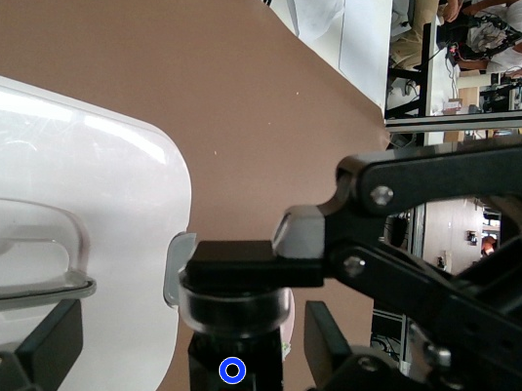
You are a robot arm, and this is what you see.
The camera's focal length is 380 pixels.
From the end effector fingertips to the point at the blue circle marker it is 1 inch.
